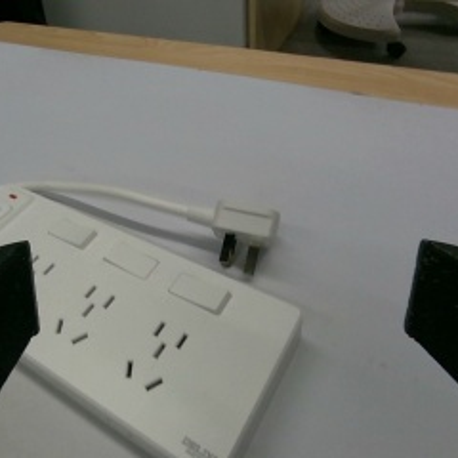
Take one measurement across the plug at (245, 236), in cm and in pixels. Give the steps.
Real span ≈ 3.2 cm
Opposite edges: (213, 226), (267, 244)
Span in pixels = √((267 - 213)² + (244 - 226)²) = 57 px
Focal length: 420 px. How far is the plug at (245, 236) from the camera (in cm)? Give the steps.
Distance from the camera = focal length × real span / span in pixels = 420 × 3.2 / 57 = 23.6 cm
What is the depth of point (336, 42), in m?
1.698
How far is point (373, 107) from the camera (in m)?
0.341
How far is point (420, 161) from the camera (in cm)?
29.1
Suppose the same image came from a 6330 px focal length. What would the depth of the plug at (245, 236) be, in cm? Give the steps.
Distance from the camera = focal length × real span / span in pixels = 6330 × 3.2 / 57 = 355.4 cm
